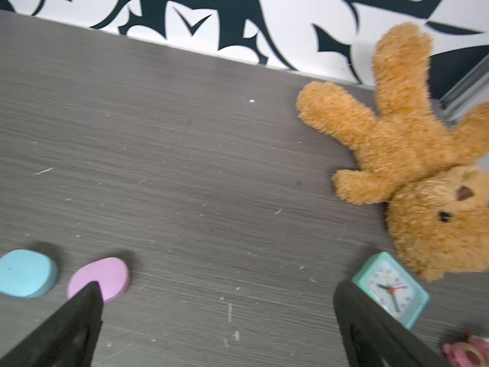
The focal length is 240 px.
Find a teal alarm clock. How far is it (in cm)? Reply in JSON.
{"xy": [383, 279], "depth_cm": 27.7}
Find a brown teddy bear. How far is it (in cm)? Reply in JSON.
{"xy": [461, 224], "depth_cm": 26.6}
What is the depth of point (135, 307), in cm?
26.6
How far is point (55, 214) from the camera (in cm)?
31.5
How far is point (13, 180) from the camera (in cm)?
33.6
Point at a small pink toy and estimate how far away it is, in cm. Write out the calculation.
Pixel: (107, 271)
Endpoints: (72, 276), (128, 281)
Span in pixels = √((128 - 72)² + (281 - 276)²) = 56 px
Physical span ≈ 6.0 cm
Depth = focal length × physical span / span in pixels = 240 × 6.0 / 56 = 25.7 cm
